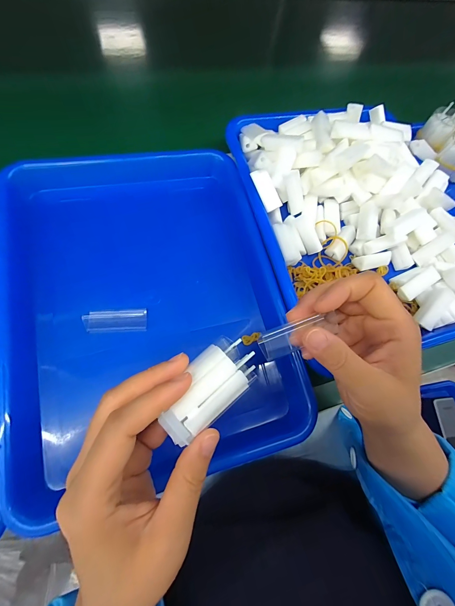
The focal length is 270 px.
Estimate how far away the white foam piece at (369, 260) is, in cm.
31.2
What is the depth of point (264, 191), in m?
0.296
